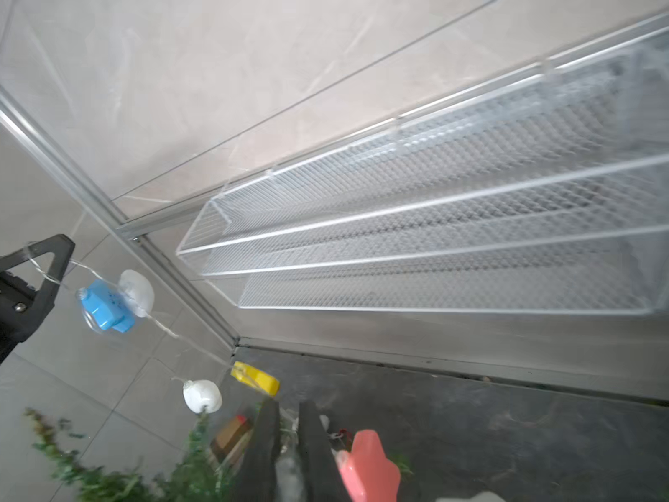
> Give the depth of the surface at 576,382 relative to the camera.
18 in
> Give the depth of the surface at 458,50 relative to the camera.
9 in
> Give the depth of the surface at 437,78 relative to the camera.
10 in
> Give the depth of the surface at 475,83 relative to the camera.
10 in
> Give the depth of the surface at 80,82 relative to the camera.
14 in
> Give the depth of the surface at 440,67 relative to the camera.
10 in
